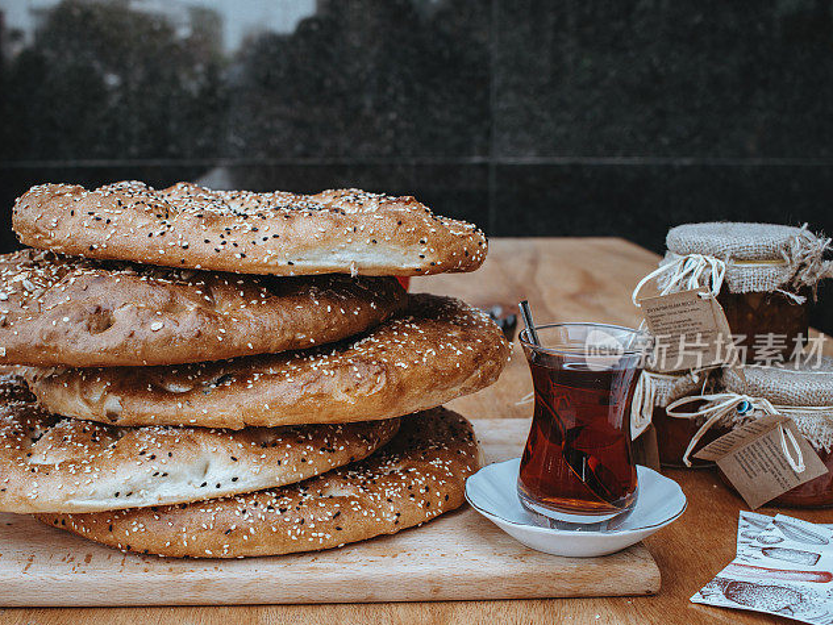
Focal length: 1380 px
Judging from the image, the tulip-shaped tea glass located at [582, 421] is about 10 cm long.
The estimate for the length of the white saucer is 10 cm.
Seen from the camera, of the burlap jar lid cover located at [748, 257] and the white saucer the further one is the burlap jar lid cover.
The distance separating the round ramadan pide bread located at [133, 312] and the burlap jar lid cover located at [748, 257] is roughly 34 cm.
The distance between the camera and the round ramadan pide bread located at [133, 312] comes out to 65 cm.
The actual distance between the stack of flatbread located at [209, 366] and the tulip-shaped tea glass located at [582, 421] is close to 19 cm.
